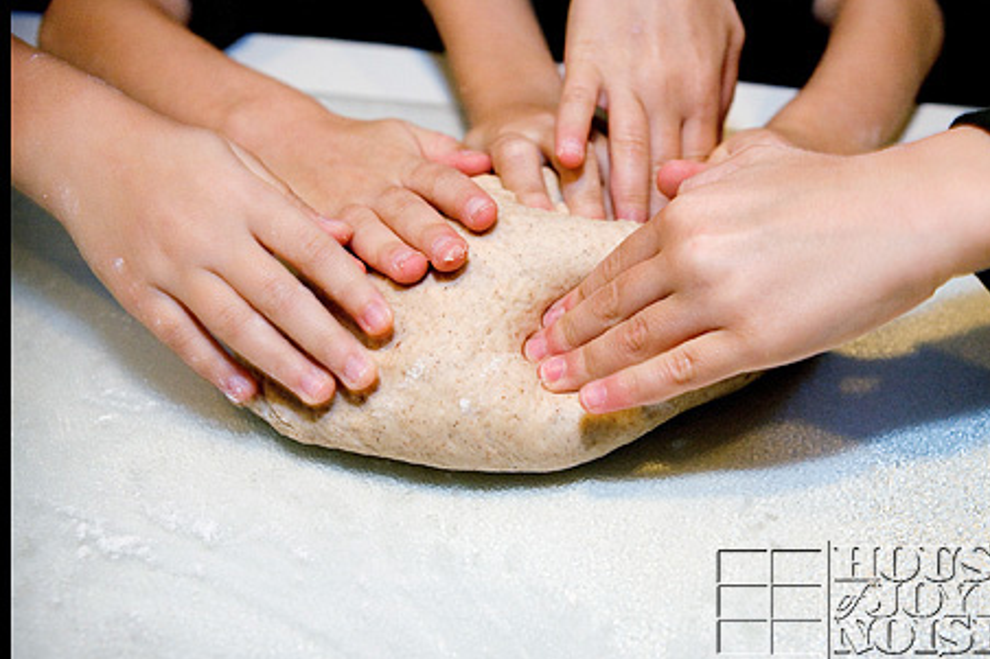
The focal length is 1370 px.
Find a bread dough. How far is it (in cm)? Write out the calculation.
Pixel: (478, 360)
Endpoints: (294, 438), (631, 228)
Size in pixels = sqrt((631 - 294)^2 + (438 - 228)^2) = 397 px
Real size: about 19.0 cm
Depth = focal length * real size / size in pixels = 1370 * 19.0 / 397 = 65.6 cm
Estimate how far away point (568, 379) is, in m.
0.651
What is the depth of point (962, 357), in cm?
72.8
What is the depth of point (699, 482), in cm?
67.2
